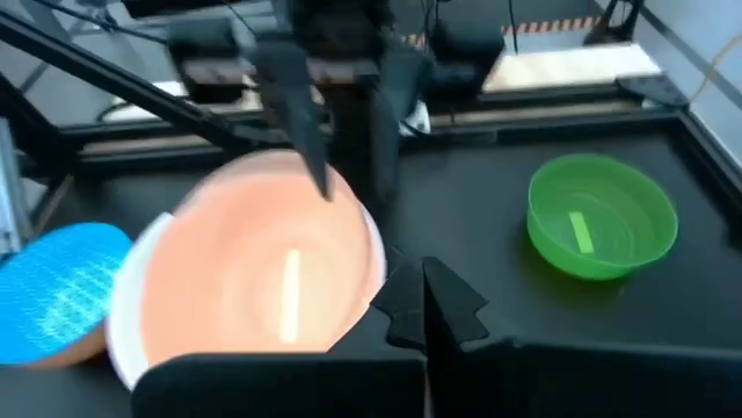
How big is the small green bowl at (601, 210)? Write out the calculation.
Physical size ≈ 12.3 cm
Opposite edges: (528, 217), (676, 217)
Size in pixels = 676 - 528 = 148 px
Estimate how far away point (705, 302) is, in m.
0.311
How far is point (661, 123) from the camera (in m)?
0.446
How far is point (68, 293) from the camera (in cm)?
32.6
